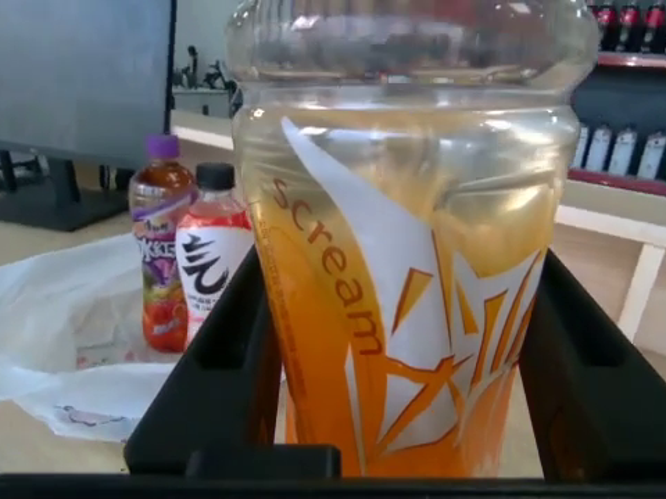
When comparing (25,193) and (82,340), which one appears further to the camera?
(25,193)

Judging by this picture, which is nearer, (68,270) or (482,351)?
(482,351)

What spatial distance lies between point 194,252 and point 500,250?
1.026ft

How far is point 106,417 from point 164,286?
0.13 metres

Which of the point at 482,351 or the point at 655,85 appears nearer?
the point at 482,351

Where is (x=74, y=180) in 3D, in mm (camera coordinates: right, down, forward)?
(-480, -128, 876)

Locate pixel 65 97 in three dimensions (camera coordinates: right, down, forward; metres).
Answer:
(-0.451, -0.257, 0.796)

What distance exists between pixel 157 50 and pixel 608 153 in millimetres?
1713

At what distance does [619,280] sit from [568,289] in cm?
49.8

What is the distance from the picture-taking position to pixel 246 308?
9.7 cm

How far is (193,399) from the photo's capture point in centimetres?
7.6

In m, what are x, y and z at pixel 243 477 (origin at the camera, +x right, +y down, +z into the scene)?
(-0.012, 0.030, 0.061)

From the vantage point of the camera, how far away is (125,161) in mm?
775

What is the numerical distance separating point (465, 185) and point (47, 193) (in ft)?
3.41

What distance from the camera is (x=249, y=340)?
0.09 meters

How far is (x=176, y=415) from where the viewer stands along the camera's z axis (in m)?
0.07

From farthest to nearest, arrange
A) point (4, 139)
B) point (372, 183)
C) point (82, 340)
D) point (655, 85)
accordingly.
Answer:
point (655, 85) → point (4, 139) → point (82, 340) → point (372, 183)

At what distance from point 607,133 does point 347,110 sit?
6.604 ft

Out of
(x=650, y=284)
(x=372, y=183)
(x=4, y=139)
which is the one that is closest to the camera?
(x=372, y=183)

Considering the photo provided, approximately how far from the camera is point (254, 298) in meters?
0.10

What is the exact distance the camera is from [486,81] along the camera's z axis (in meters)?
0.07

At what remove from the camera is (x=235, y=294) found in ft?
0.32

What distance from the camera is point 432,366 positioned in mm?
82
